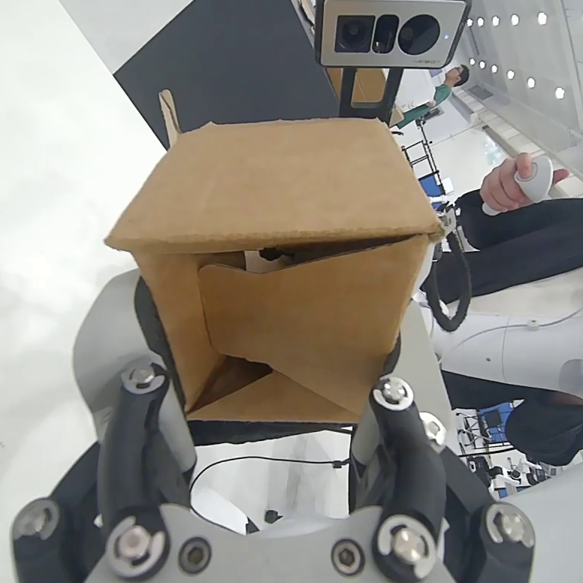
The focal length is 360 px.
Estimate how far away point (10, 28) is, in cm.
42.7
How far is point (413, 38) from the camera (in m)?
0.159
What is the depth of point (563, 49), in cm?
477.9
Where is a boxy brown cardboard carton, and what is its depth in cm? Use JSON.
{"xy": [294, 342], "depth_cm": 11.0}
